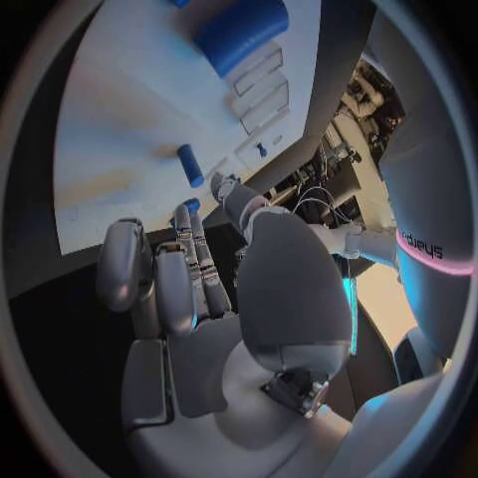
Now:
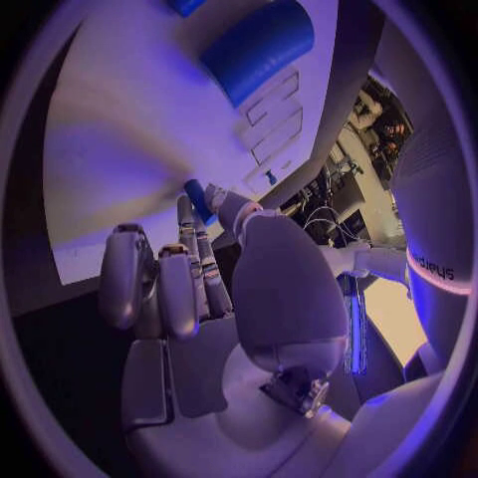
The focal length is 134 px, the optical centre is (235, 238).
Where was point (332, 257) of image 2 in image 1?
[324, 237]
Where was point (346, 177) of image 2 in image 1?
[342, 163]
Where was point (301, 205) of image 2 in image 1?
[296, 188]
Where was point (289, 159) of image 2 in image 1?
[280, 134]
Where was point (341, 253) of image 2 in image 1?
[332, 233]
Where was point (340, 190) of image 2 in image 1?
[336, 175]
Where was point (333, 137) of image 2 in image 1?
[326, 118]
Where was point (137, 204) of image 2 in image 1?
[134, 169]
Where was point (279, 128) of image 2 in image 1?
[266, 100]
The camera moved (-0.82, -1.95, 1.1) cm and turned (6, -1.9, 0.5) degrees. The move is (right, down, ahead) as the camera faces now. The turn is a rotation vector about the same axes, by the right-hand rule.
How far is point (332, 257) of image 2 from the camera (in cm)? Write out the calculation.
Match in image 1: (324, 237)
Lens distortion: too large to triangulate
Estimated depth ≈ 38.3 cm
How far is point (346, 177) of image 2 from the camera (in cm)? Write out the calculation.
Match in image 1: (342, 163)
Lens distortion: too large to triangulate
Estimated depth ≈ 114.5 cm
